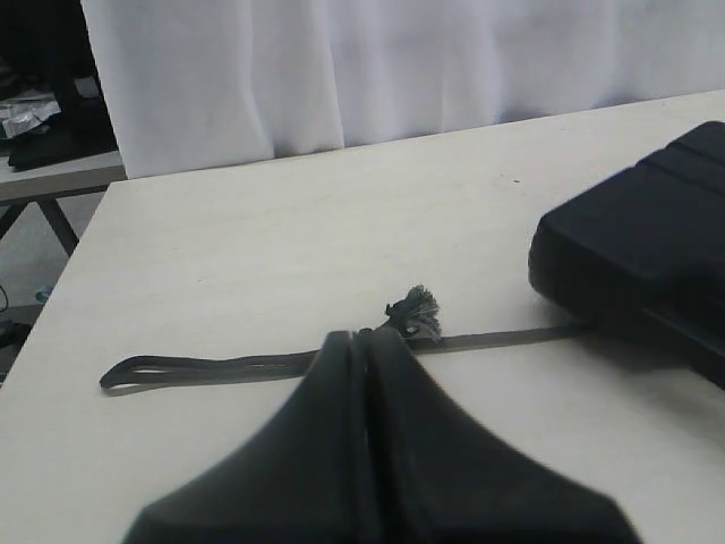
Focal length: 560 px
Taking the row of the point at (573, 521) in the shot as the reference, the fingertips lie above it.
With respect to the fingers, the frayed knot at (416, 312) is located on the right.
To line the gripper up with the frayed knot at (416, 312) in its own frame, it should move 3.7cm right and 10.6cm down.
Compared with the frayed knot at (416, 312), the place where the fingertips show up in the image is lower.
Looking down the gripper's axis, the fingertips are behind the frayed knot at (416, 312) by 24.4cm.
